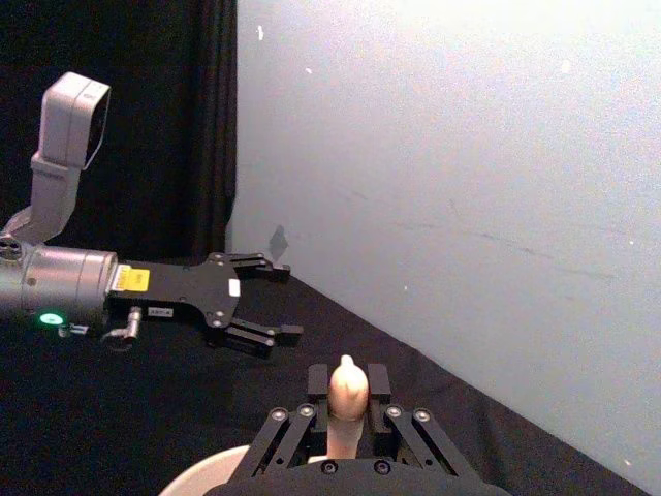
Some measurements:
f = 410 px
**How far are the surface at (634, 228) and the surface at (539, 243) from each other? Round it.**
8 cm

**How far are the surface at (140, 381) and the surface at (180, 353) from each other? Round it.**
6 cm

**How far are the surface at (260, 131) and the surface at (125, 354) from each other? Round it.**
53 cm

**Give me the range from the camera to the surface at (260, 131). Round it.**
84 cm

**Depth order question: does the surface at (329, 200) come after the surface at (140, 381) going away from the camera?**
Yes

